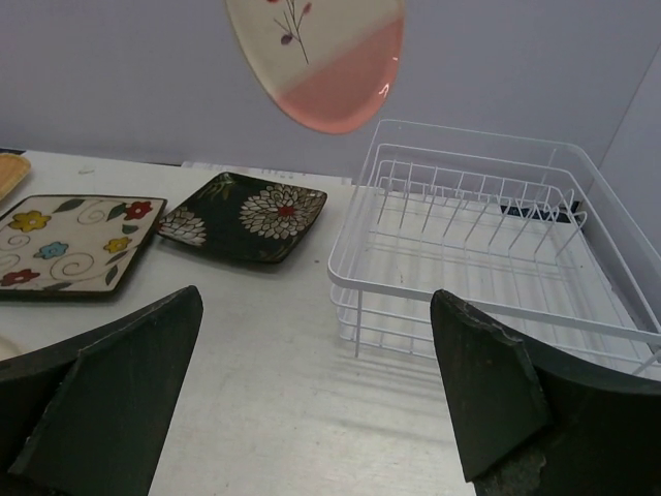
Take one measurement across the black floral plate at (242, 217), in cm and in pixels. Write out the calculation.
True size ≈ 19.3 cm
Edges: (180, 205), (307, 231)
Apparent size = √((307 − 180)² + (231 − 205)²) = 130 px
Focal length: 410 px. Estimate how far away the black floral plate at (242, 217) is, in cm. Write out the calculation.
Distance = focal length × true size ÷ apparent size = 410 × 19.3 ÷ 130 = 60.9 cm
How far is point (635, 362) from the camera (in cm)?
40.7
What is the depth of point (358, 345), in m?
0.403
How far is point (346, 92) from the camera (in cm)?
35.2
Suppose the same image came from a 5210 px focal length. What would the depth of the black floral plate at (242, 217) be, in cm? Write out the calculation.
Distance = focal length × true size ÷ apparent size = 5210 × 19.3 ÷ 130 = 773.5 cm
